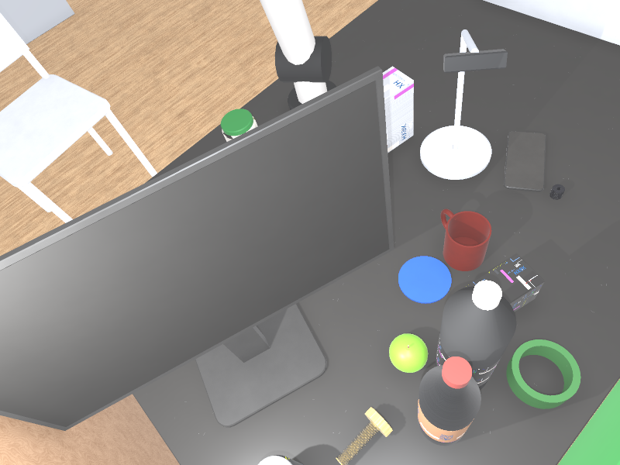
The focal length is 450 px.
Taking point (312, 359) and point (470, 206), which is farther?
point (470, 206)

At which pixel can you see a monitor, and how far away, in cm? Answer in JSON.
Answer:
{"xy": [201, 269], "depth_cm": 54.9}

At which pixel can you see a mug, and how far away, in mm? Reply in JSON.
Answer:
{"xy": [465, 234], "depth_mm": 879}

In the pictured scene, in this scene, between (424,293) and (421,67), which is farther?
(421,67)

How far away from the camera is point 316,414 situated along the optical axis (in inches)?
30.26

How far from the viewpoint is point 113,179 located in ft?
6.85

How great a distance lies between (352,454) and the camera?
699 mm

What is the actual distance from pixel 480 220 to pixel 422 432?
379 mm

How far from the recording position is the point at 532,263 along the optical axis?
2.746 feet

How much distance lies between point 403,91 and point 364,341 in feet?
1.67

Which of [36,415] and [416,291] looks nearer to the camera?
[36,415]

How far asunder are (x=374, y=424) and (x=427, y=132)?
65.9 centimetres

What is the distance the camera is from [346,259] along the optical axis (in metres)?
0.70

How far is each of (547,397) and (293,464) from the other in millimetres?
390

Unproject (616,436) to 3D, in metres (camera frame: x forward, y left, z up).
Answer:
(0.888, -0.606, -0.404)

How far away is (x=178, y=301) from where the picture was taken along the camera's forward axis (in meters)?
0.58

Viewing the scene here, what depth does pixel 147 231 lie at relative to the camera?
461 millimetres

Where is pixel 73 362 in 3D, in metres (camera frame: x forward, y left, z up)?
(0.569, 0.300, -0.165)

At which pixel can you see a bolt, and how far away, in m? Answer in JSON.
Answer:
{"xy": [366, 435], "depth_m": 0.709}

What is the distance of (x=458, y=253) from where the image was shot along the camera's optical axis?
2.645 feet
